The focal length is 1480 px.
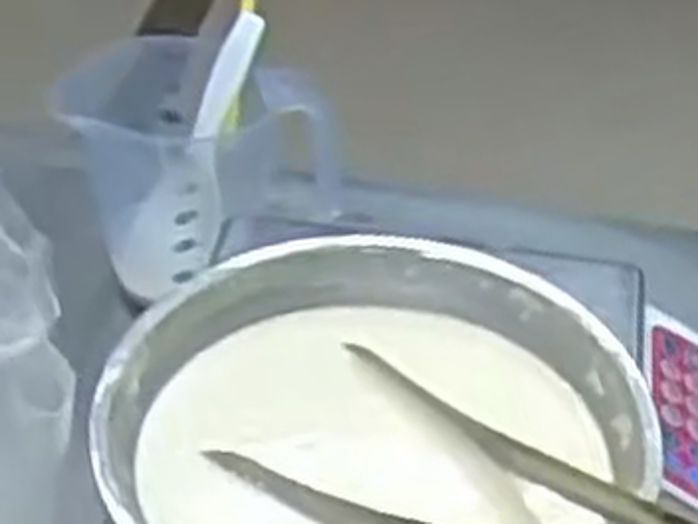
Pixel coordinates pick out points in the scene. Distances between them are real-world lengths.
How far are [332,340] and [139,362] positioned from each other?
0.090m

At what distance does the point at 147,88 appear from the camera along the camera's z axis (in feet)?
3.061

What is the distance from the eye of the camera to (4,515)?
2.206 feet

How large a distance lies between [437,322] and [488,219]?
1.189 ft

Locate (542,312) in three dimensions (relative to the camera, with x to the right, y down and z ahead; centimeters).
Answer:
(8.9, 2.3, 67.5)

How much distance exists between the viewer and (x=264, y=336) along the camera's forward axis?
0.675m

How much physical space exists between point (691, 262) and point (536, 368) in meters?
0.473

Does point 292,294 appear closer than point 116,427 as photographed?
No

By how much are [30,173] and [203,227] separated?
0.217 meters

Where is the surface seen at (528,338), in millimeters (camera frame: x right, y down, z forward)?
(83, 35, 680)

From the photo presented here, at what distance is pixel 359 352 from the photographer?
0.673 metres

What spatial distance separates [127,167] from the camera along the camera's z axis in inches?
33.67

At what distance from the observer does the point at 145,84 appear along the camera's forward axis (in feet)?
3.067

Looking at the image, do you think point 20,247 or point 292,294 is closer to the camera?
point 20,247

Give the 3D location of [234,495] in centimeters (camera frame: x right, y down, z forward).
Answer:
(-4.6, 9.4, 59.9)

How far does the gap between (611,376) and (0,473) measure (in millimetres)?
271

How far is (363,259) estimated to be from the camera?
2.286ft

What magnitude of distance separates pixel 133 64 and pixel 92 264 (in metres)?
0.223

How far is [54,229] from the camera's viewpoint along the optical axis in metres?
1.065

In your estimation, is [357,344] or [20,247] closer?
[20,247]

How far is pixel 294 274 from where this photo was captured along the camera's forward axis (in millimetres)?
687
